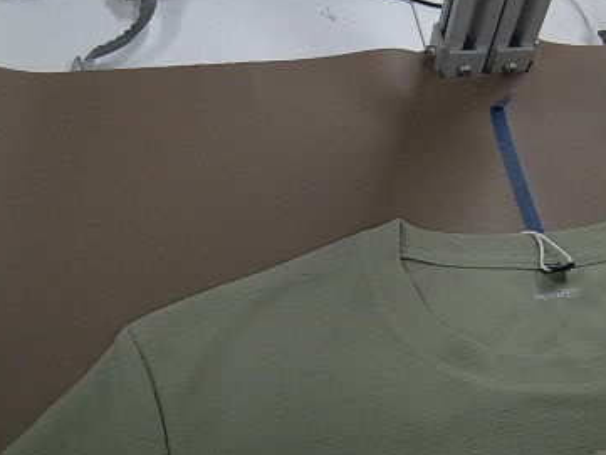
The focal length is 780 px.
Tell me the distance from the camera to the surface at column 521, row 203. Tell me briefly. Approximately 18.9 inches.
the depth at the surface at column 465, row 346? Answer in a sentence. It's about 16.5 inches away.
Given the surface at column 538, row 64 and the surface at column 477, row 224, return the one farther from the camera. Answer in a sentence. The surface at column 538, row 64 sits farther back.
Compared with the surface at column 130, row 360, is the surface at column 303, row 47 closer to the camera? No.
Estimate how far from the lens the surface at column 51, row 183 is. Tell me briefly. Close to 18.7 inches.
